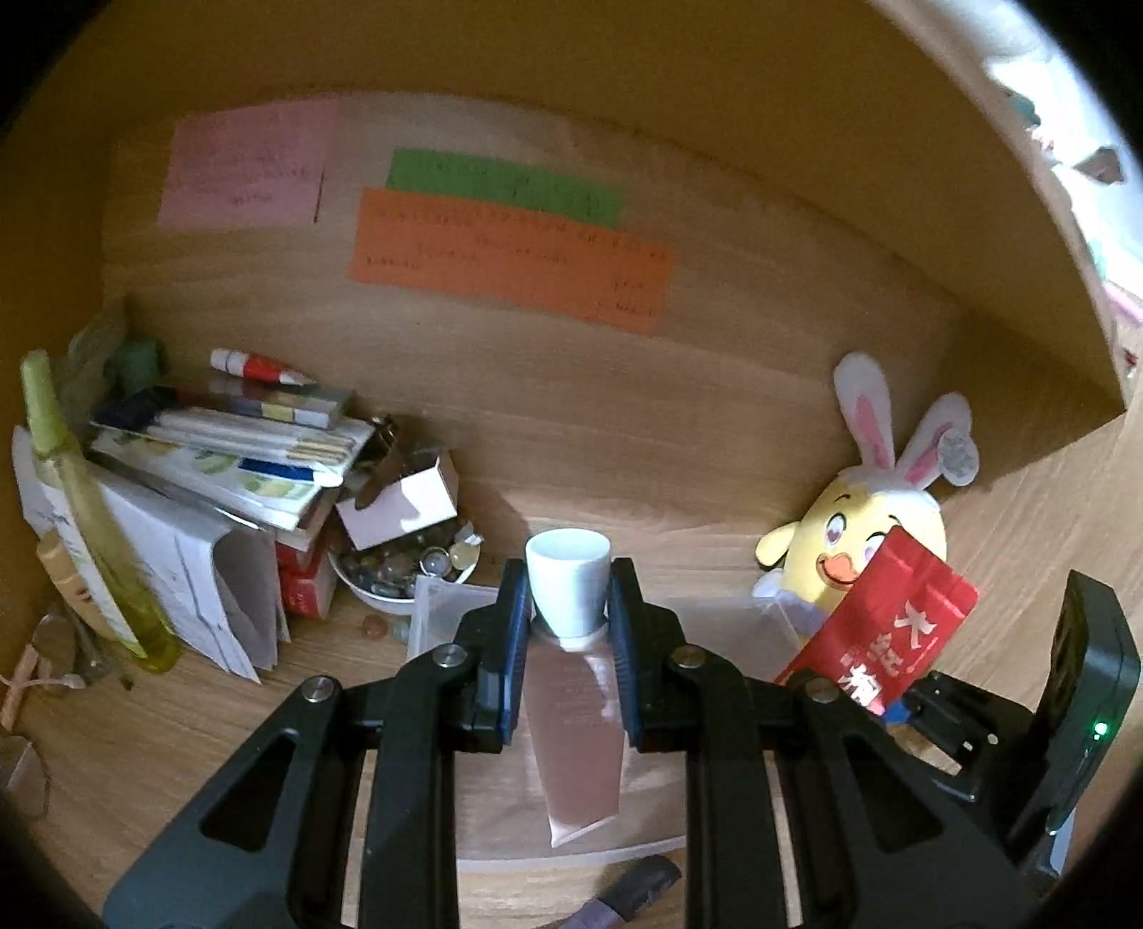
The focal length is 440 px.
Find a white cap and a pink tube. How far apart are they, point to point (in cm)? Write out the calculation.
White cap: pixel (568, 588), depth ≈ 10.3 cm
Pink tube: pixel (577, 722), depth ≈ 10.9 cm
Difference across the image ≈ 4.3 cm
Depth difference = 10.9 - 10.3 = 0.6 cm
Straight-line distance = √(difference across the image² + depth difference²) = √(4.3² + 0.6²) = 4.3 cm
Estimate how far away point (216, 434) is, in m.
0.188
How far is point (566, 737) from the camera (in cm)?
11.0
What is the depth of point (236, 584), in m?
0.173
